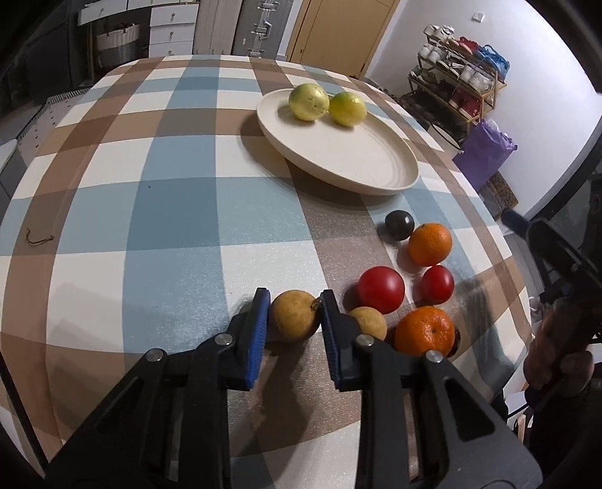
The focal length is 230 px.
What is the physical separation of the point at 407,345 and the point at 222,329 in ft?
0.41

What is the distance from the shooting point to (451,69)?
1106 mm

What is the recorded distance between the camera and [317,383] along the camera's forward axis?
13.0 cm

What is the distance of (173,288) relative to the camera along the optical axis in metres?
0.14

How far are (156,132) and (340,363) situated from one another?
0.28 m

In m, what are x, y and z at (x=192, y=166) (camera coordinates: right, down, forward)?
(-0.099, -0.067, 0.203)

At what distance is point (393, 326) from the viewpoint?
0.17 m

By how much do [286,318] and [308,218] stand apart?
0.11 metres

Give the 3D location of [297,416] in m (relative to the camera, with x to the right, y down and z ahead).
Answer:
(0.001, 0.113, 0.113)

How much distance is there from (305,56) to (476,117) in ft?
6.71

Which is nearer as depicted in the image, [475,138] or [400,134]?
[400,134]

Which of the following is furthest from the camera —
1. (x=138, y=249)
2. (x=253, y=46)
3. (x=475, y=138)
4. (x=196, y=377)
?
(x=253, y=46)

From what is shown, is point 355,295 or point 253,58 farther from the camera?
point 253,58

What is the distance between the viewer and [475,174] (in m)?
1.22

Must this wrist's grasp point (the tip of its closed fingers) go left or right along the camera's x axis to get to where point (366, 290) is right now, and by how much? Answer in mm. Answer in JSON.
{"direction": "right", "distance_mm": 51}

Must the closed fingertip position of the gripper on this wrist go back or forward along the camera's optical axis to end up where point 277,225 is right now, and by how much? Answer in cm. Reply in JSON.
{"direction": "forward", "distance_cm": 6.2}

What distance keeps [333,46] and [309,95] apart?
2849 mm

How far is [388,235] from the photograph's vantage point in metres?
0.23

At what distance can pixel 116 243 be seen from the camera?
139mm

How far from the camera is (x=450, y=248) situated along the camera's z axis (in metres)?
0.19

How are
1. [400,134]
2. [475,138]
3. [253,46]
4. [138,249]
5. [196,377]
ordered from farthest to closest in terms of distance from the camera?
[253,46] > [475,138] > [400,134] > [138,249] > [196,377]

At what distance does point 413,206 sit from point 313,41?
9.342ft

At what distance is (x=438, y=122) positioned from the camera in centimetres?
148.0

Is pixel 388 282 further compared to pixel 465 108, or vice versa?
pixel 465 108

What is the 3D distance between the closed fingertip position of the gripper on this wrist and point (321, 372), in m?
0.06

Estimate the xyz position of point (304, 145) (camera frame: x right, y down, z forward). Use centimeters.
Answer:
(1.2, -10.9, 26.6)

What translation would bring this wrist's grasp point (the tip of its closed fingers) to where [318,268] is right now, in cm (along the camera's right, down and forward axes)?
(1.9, -0.9, 5.0)
